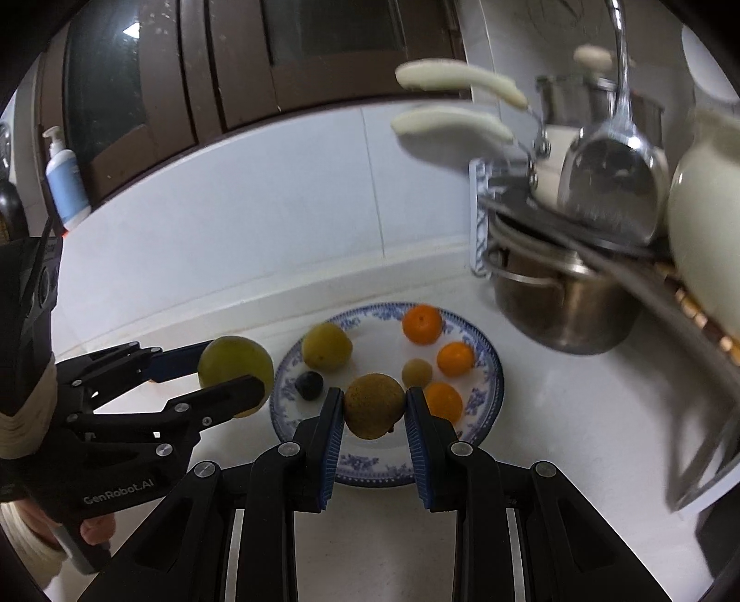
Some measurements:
Suppose the large orange seen at 422,324 leans over sideways onto the dark fruit seen at 309,383. Which side of the large orange seen at 422,324 should be propped, right or left, camera's view?
A: right B: left
Answer:
B
Which would be the incorrect pick if the instruction was 'take the one on the left in this view', the dark fruit seen at 309,383 or the large orange seen at 422,324?
A: the large orange B: the dark fruit
Answer:
A
